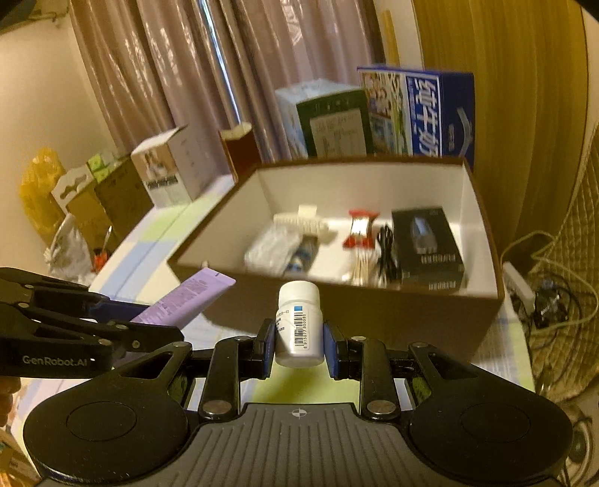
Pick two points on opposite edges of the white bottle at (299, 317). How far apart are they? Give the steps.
Actual size ≈ 4.6 cm
Endpoints: (299, 280), (299, 368)
Size in pixels = 368 - 280 = 88 px
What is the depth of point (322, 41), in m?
1.049
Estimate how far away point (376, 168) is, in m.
0.385
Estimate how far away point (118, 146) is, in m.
1.576
